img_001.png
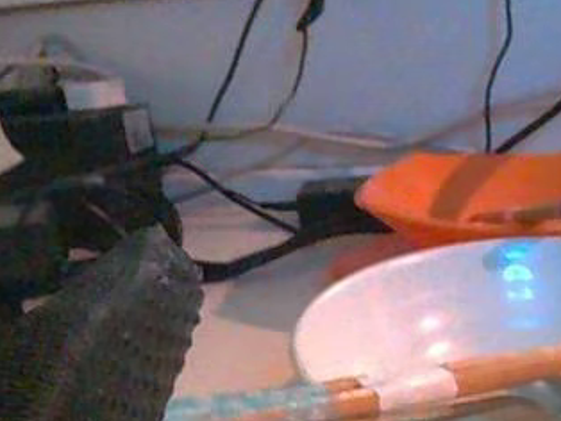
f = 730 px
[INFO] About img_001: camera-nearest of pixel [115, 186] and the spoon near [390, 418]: The spoon near [390, 418]
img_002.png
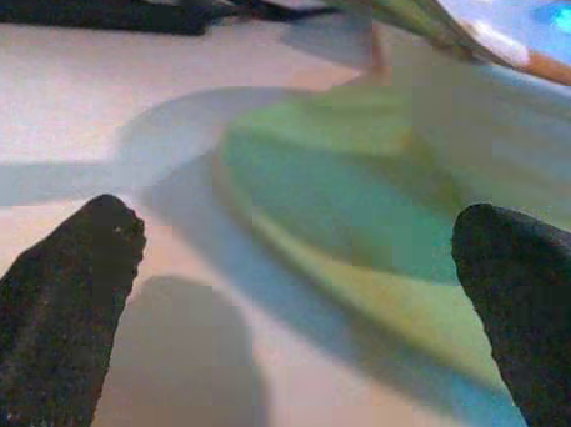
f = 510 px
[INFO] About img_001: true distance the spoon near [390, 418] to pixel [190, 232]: 44 cm
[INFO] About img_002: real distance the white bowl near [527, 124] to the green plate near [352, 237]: 6 cm
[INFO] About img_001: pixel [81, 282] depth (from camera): 9 cm
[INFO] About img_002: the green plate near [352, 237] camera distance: 16 cm
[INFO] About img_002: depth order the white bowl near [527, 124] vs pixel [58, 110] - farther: Pixel [58, 110]
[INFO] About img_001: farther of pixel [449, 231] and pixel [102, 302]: Pixel [449, 231]
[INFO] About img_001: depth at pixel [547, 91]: 53 cm
